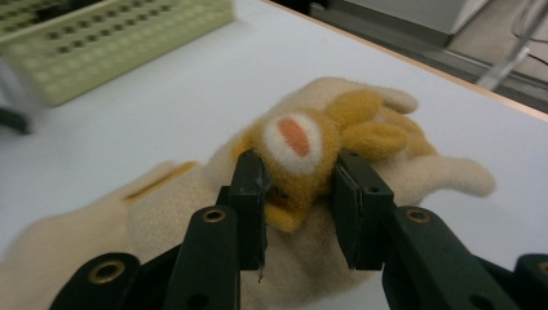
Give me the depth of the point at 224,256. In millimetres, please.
58 mm
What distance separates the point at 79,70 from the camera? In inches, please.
12.1 in
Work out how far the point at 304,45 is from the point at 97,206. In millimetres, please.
295 mm
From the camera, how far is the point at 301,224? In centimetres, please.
9.9 cm
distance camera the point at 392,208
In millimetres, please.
74 mm
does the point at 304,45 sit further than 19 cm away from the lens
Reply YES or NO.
YES
